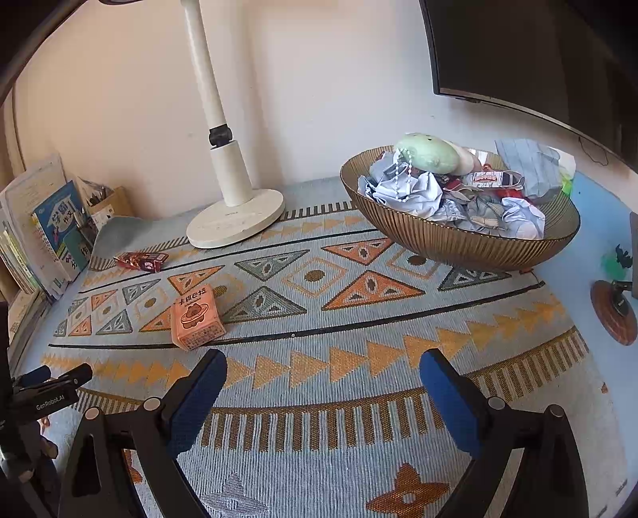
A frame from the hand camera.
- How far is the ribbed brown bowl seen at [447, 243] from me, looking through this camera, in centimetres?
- Estimated at 14.7 centimetres.
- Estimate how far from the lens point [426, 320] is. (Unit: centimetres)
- About 17.5 centimetres from the camera.
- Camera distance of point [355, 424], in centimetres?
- Around 12.6 centimetres.
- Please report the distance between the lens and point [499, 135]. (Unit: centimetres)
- 33.7 centimetres or so.
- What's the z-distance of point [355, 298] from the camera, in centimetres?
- 20.3 centimetres from the camera.
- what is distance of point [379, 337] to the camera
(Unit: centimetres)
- 17.1 centimetres or so.
